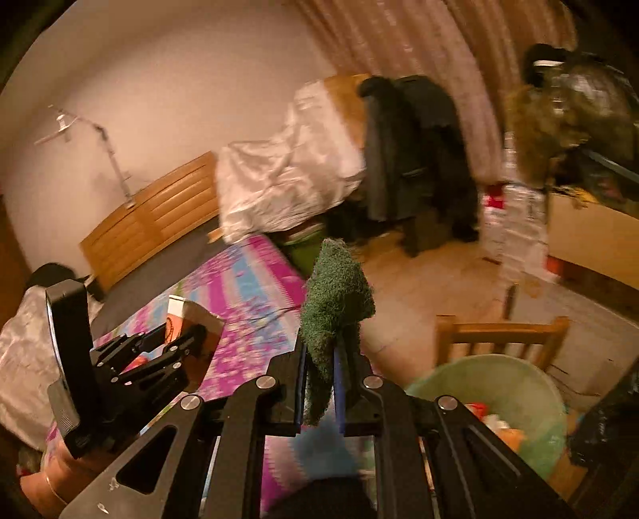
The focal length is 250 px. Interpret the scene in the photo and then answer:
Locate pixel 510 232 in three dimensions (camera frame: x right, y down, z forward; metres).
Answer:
(0.731, -0.153, 0.723)

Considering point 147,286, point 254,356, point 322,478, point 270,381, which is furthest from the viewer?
point 147,286

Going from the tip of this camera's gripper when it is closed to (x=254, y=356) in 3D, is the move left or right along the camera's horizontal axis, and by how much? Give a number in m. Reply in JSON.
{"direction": "left", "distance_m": 0.138}

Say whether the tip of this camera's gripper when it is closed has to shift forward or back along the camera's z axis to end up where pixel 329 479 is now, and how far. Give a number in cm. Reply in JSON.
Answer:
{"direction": "forward", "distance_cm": 12.1}

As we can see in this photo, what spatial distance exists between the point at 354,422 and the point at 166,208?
2144 mm

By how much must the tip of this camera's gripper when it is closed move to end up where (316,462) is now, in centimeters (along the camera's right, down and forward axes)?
(-0.6, 23.5, 14.2)

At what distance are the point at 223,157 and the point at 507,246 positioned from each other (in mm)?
1764

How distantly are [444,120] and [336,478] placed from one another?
1222 millimetres

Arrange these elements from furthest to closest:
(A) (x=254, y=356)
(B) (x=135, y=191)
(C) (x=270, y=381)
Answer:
(B) (x=135, y=191) → (A) (x=254, y=356) → (C) (x=270, y=381)

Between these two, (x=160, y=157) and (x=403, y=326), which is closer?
(x=403, y=326)

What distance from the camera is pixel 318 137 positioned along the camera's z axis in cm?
144.4

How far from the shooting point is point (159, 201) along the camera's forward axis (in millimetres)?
1655

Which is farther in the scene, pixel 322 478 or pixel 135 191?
pixel 135 191

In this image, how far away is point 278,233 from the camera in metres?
1.44

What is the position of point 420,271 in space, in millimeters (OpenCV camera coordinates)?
(567, -2, 1304)

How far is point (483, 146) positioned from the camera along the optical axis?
0.80 m

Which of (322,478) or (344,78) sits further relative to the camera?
(344,78)

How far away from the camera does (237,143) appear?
1555 millimetres

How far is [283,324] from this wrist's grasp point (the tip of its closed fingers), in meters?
0.41

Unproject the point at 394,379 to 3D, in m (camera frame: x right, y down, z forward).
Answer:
(0.291, 0.419, 0.861)

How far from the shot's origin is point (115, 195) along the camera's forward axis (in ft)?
4.85

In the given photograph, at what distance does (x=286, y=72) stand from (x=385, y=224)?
1.66 m

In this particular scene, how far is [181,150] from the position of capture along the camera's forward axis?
162.0cm

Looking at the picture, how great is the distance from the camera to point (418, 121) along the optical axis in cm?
86.9

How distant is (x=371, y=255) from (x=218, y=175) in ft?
3.98

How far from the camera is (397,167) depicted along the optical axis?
1022mm

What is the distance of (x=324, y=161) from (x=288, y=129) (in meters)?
0.55
